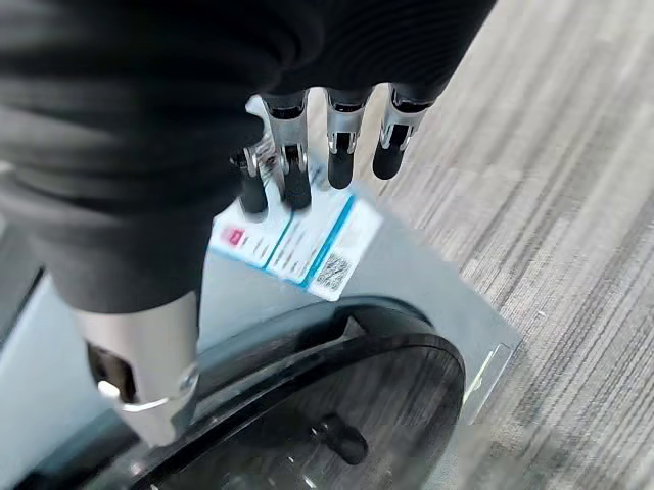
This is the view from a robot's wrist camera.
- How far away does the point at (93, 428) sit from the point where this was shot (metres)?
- 0.146m
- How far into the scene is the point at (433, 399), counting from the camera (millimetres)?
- 312mm
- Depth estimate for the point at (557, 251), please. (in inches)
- 22.3in
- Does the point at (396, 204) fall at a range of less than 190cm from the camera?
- yes
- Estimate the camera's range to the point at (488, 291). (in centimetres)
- 61.8cm
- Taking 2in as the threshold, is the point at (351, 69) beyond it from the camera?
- yes
